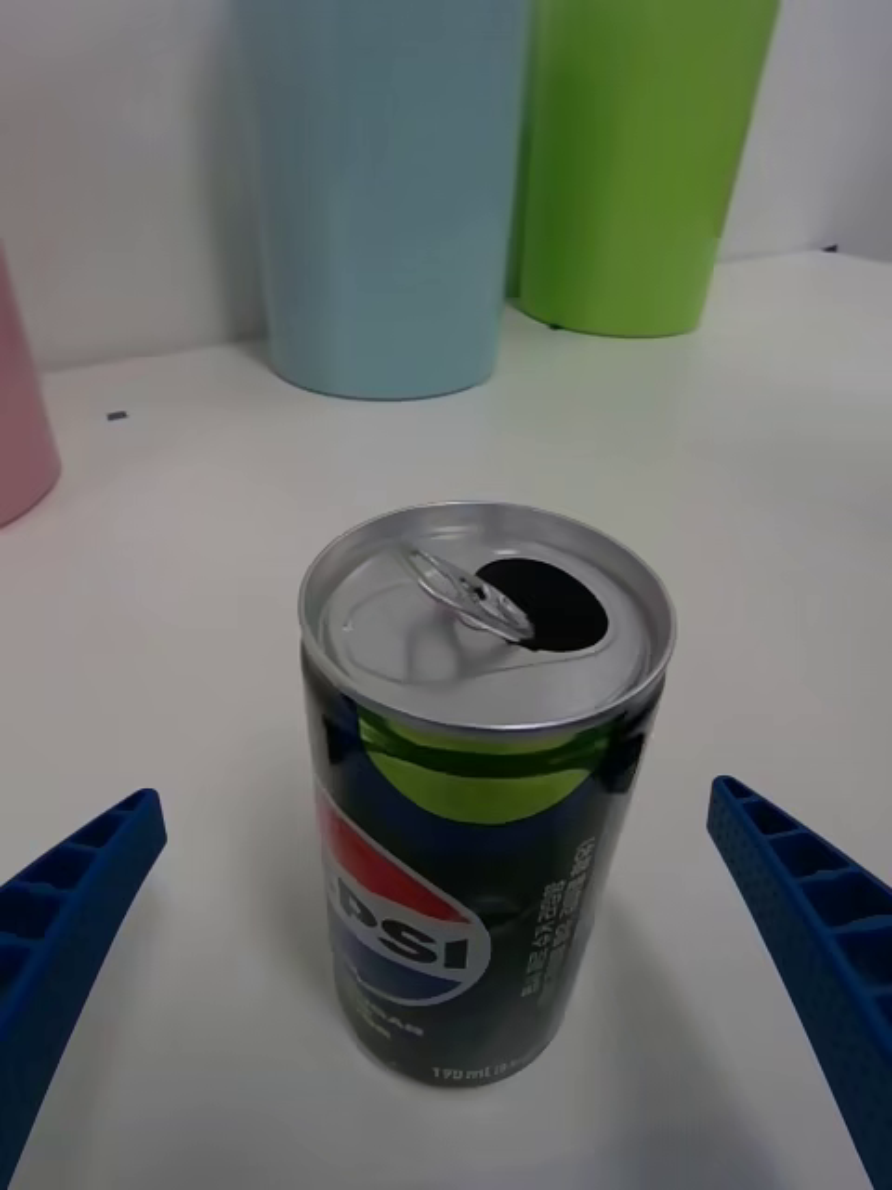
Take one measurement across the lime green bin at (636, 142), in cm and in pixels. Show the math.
Physical size ≈ 14.6 cm
Edge pixels: (527, 151), (734, 172)
Size in pixels = √((734 − 527)² + (172 − 151)²) = 208 px
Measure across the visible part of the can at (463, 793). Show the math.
Physical size ≈ 4.7 cm
Edge pixels: (318, 803), (633, 782)
Size in pixels = √((633 − 318)² + (803 − 782)²) = 316 px
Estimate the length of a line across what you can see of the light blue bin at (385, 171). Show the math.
Physical size ≈ 14.0 cm
Edge pixels: (261, 199), (511, 199)
Size in pixels = 511 − 261 = 250 px
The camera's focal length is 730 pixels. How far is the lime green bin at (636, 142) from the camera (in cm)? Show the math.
Depth = focal length × physical size / size in pixels = 730 × 14.6 / 208 = 51.2 cm
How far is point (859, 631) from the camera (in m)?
0.26
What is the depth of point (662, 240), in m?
0.52
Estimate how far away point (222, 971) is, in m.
0.16
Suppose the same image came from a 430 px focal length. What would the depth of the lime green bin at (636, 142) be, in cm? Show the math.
Depth = focal length × physical size / size in pixels = 430 × 14.6 / 208 = 30.2 cm
